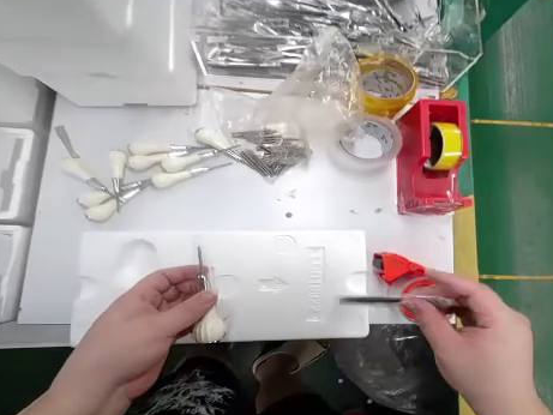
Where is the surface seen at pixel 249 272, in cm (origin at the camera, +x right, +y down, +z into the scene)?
(-2.9, 10.1, 44.5)

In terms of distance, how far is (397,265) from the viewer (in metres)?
0.484

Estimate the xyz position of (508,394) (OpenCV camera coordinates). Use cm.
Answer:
(16.5, 17.8, 24.4)

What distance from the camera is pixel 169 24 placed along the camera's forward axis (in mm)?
491

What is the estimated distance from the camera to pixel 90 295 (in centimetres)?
46.2

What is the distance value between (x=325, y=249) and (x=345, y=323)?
0.116m

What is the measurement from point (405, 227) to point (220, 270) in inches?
11.40

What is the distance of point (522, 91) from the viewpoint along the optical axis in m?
0.627

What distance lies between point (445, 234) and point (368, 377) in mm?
630

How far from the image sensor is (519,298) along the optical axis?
55.8 cm

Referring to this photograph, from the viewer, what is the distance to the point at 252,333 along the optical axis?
1.435 ft

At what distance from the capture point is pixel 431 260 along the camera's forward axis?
541 millimetres

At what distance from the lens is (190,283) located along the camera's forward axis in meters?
0.378

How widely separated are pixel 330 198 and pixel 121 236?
287 mm

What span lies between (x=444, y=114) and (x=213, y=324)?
1.531 feet

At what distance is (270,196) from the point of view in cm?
56.9

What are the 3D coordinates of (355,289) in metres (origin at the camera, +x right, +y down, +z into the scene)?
(0.097, 0.131, 0.440)

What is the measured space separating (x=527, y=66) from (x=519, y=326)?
0.661 m
